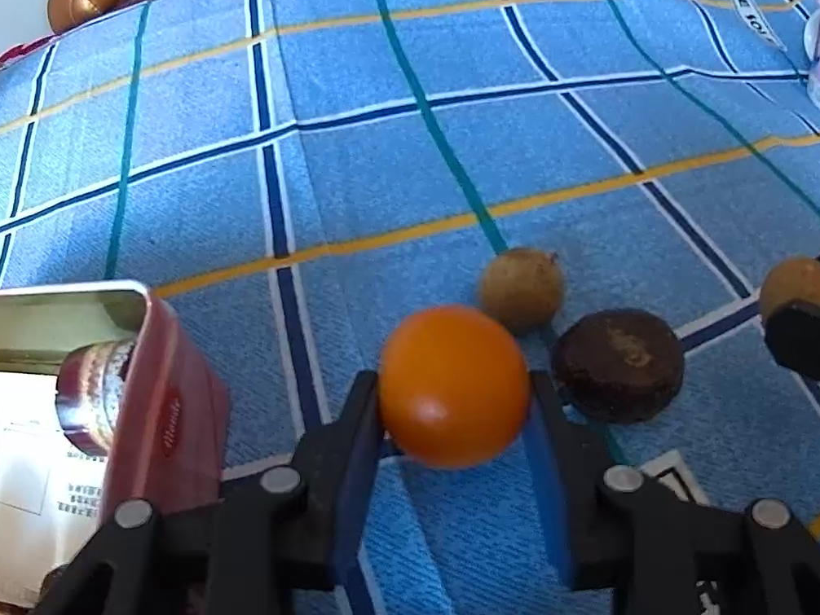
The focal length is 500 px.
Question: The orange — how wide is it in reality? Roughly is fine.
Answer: About 3 cm

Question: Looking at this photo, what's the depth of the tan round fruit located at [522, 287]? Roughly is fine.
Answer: About 14 cm

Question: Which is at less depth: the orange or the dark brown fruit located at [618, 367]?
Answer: The orange

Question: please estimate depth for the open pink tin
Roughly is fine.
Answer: About 11 cm

